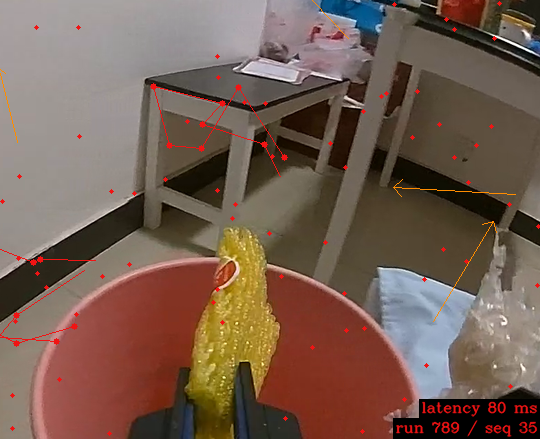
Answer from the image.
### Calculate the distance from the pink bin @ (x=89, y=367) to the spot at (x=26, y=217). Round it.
69 cm

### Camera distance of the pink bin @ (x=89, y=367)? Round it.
25 cm

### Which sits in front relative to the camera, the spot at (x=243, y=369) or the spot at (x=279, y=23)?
The spot at (x=243, y=369)

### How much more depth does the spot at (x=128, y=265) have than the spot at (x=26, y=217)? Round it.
26 cm

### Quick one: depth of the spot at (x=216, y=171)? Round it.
158 cm

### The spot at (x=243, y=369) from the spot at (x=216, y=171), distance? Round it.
150 cm

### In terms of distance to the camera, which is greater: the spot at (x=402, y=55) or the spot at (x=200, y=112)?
The spot at (x=200, y=112)

